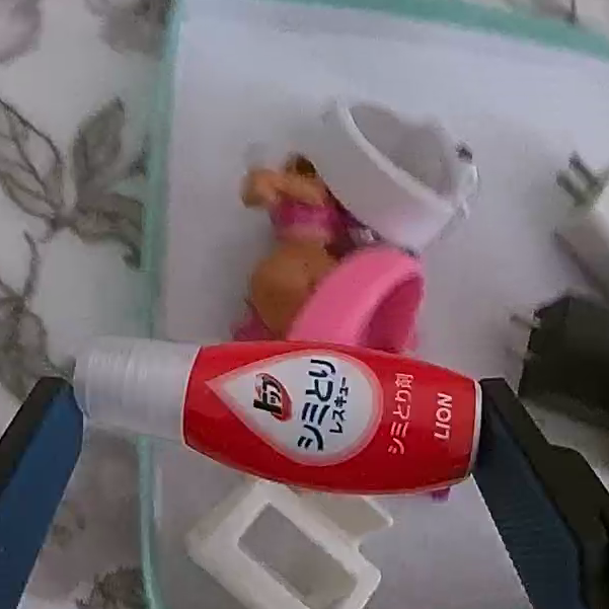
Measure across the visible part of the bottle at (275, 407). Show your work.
Real size ≈ 2.4 cm
Opposite edges: (267, 479), (284, 343)
Apparent size = √((284 - 267)² + (479 - 343)²) = 137 px
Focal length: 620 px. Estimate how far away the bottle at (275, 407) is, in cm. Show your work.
Depth = focal length · real size / apparent size = 620 · 2.4 / 137 = 10.9 cm
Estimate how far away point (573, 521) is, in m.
0.068
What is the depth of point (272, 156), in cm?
22.4
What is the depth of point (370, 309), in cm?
16.3
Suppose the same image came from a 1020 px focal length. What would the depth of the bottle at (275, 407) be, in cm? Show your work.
Depth = focal length · real size / apparent size = 1020 · 2.4 / 137 = 17.9 cm
